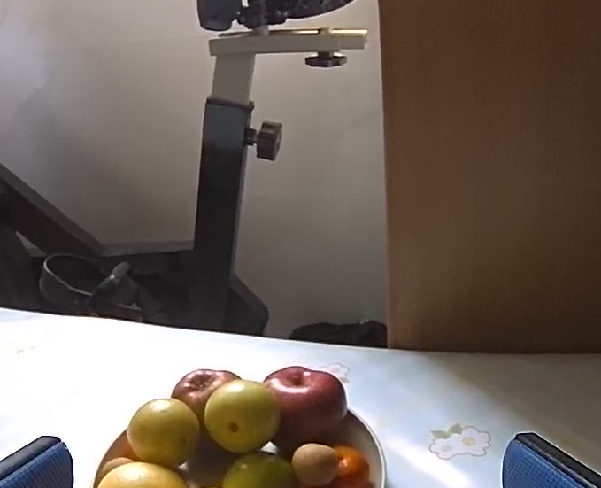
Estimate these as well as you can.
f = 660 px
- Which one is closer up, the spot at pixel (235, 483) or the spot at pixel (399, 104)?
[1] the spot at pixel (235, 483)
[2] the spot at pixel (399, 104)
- [1]
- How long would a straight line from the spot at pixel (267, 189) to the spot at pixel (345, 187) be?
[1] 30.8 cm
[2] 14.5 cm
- [2]
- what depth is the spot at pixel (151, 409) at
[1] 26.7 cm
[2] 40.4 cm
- [2]
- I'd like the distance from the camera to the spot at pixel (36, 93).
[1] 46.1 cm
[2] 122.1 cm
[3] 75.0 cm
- [2]
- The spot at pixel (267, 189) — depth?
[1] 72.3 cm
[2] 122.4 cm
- [2]
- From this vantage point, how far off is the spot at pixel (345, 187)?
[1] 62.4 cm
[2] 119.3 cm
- [2]
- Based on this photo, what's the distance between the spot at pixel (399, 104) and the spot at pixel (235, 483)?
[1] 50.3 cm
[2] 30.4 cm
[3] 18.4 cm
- [2]
